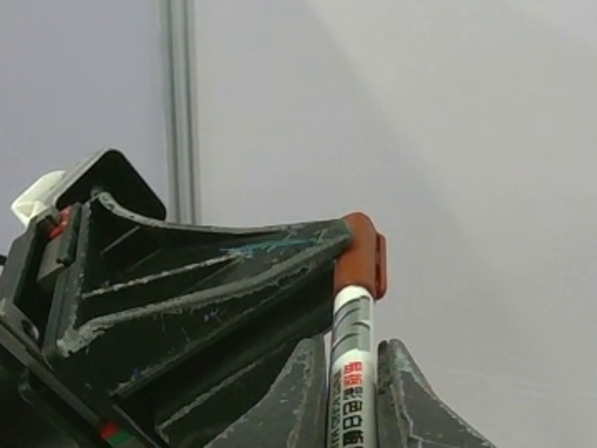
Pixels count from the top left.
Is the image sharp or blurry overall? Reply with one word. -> Blurry
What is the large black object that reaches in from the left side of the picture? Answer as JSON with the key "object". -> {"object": "gripper finger"}
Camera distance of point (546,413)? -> 74.4 centimeters.
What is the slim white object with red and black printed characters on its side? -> It is a marker pen.
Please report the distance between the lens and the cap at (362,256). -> 19.1 centimeters.
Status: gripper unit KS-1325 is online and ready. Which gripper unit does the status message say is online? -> Unit KS-1325
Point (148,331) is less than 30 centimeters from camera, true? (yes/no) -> Yes.
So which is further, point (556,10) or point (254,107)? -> Point (254,107).
